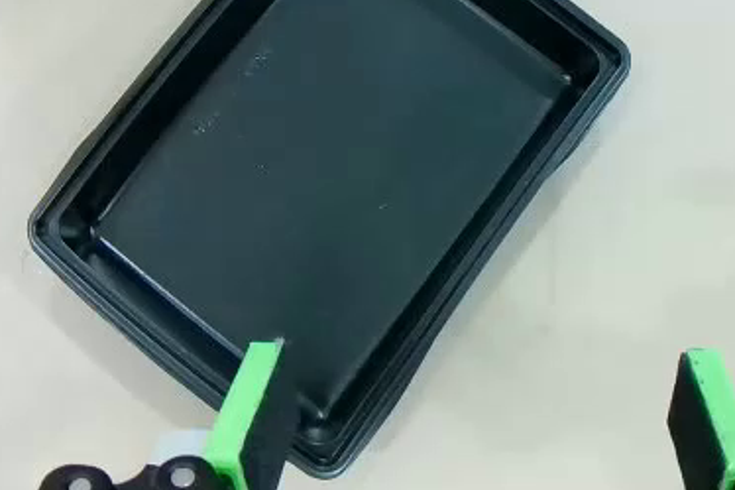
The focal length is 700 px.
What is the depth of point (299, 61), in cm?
26.5
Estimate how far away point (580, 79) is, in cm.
27.1
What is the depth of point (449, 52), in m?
0.275
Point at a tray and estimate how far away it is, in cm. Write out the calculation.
Pixel: (313, 168)
Endpoints: (171, 41), (478, 268)
Size in the image = √((478 - 171)² + (268 - 41)²) = 382 px
Physical size ≈ 13.4 cm
Distance = focal length × physical size / size in the image = 700 × 13.4 / 382 = 24.6 cm
